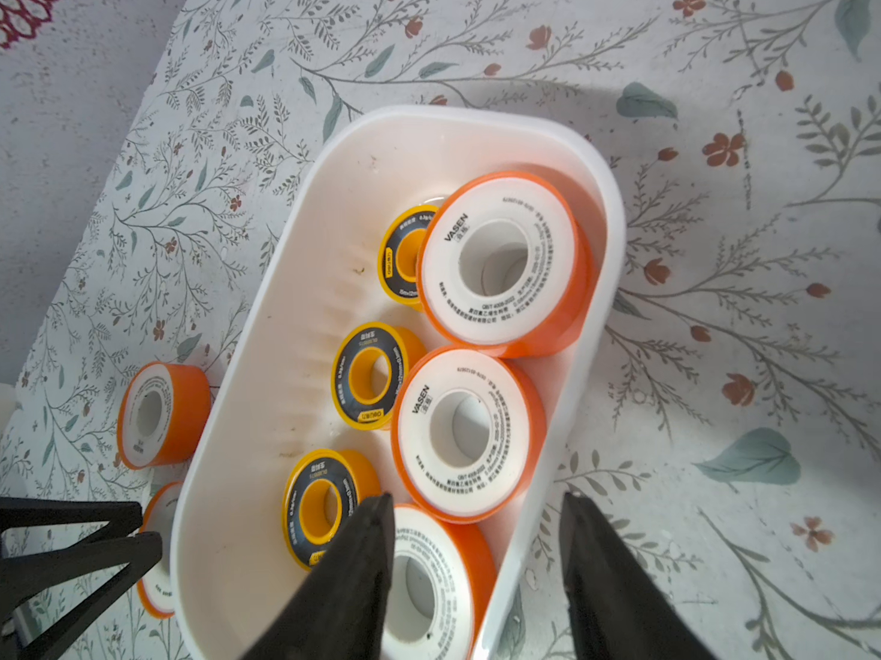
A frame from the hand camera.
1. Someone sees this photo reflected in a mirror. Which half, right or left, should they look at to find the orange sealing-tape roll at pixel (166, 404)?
right
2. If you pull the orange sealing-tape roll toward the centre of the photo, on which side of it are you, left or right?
right
